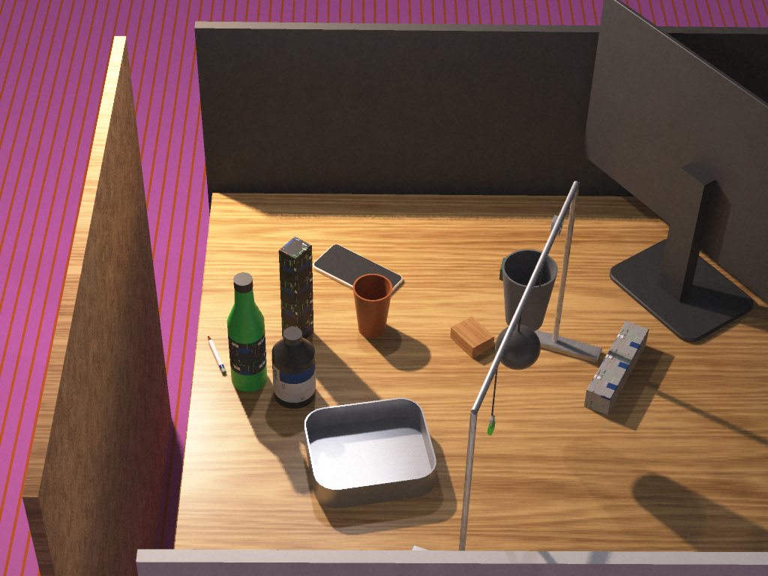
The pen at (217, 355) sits 2.61 metres from the camera.
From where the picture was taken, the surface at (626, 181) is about 2.75 metres away.
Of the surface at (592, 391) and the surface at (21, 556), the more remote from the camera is the surface at (21, 556).
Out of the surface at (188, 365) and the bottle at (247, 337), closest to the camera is the bottle at (247, 337).
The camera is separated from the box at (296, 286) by 2.54 metres.
